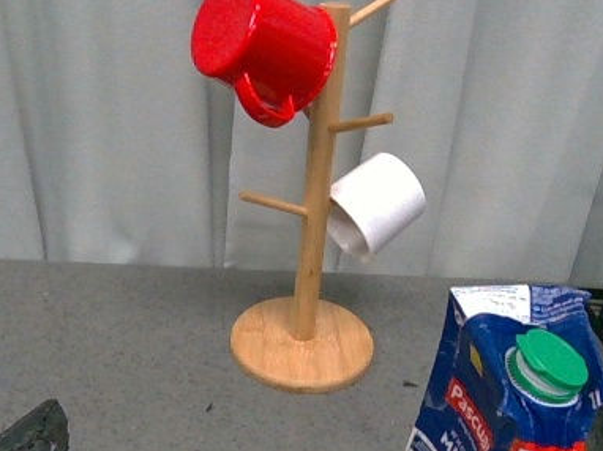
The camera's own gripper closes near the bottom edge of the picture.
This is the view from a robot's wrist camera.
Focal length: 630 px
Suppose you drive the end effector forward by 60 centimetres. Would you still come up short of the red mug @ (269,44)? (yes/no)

no

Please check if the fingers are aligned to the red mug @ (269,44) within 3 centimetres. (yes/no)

yes

